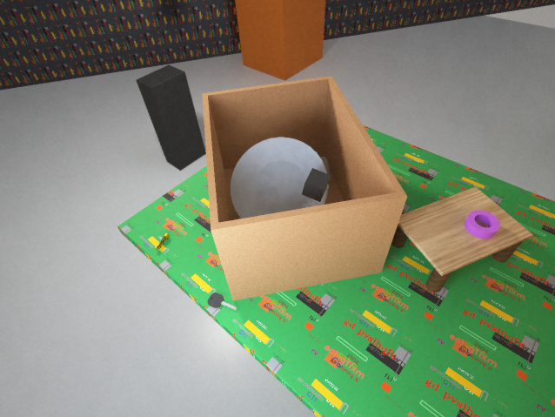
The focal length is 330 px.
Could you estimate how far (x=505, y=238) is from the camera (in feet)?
2.029

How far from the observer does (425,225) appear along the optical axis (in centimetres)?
64.8

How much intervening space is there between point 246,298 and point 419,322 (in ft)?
1.052

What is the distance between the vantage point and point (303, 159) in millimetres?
651

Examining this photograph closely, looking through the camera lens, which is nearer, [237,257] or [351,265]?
[237,257]

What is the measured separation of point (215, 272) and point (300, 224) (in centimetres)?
26.7

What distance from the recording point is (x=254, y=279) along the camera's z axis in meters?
0.602

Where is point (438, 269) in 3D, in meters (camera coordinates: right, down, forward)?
(0.281, 0.106, 0.582)

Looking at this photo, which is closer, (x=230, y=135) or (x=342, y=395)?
(x=342, y=395)

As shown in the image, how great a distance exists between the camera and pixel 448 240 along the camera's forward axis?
24.44 inches

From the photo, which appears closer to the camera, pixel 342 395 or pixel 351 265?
pixel 342 395

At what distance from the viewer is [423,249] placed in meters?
0.611

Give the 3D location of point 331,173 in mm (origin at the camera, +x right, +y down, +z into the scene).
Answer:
(142, -91, 871)

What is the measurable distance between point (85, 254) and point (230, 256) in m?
1.661

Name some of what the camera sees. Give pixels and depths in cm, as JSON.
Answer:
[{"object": "key", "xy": [218, 301], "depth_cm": 64.3}, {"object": "plate", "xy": [274, 178], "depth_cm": 66.5}, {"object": "cube", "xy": [316, 184], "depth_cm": 57.5}]

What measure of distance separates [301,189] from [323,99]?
0.915 ft

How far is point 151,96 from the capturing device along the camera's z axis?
6.242ft

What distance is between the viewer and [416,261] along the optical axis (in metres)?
0.686
